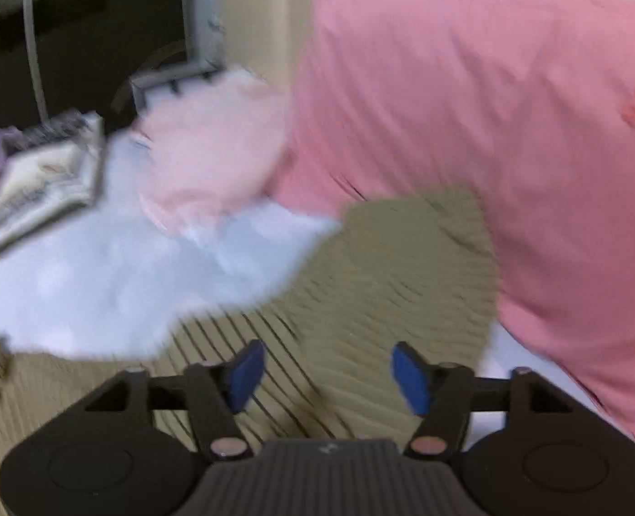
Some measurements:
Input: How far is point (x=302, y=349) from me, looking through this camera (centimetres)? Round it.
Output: 25 centimetres
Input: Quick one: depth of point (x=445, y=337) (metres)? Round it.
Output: 0.24 metres
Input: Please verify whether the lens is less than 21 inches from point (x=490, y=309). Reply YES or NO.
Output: YES
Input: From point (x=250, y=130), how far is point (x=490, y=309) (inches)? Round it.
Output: 17 inches
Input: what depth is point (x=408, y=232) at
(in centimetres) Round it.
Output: 32 centimetres
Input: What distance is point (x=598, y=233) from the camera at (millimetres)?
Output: 177 millimetres
